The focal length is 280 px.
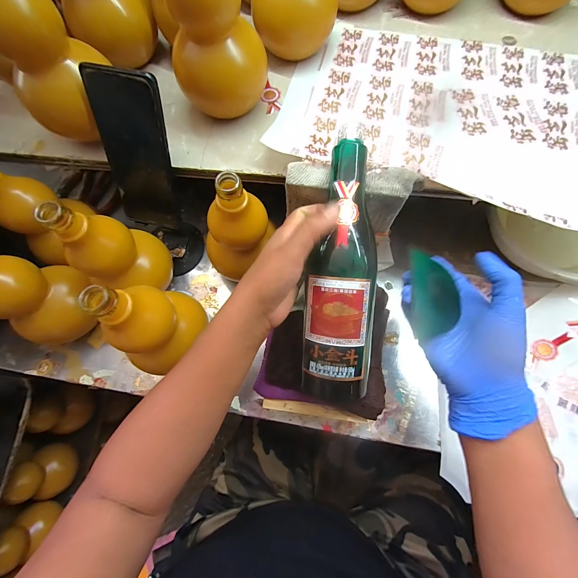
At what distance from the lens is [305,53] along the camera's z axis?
36.0cm

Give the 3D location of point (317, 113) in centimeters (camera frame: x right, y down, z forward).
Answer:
(3.6, -21.5, 34.0)

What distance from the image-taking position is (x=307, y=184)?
0.28 meters

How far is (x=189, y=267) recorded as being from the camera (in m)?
0.42

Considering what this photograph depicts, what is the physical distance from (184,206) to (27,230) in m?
0.20

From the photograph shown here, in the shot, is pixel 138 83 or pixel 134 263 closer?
pixel 138 83

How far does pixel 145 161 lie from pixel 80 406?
1.883ft

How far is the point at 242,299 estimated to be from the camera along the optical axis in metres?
0.24

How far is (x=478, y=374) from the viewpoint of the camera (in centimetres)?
23.4

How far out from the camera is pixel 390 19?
1.272ft

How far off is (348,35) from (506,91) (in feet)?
0.71

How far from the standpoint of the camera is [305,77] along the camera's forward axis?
1.181 ft

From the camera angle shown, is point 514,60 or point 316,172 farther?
point 514,60

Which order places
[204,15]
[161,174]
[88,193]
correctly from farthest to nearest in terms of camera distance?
[88,193] > [161,174] > [204,15]

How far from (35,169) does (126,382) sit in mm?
442

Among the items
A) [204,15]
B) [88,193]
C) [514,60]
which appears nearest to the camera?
[204,15]

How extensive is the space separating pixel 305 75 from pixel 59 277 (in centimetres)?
42.5

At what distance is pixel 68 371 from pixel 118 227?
0.22 m

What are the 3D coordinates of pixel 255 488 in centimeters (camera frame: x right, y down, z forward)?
(-5.0, 29.4, 40.9)

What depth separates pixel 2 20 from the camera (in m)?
0.23

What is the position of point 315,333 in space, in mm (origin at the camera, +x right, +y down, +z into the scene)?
(25, 43, 266)

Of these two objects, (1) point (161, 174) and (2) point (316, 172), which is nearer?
(2) point (316, 172)

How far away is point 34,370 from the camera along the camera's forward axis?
0.38m
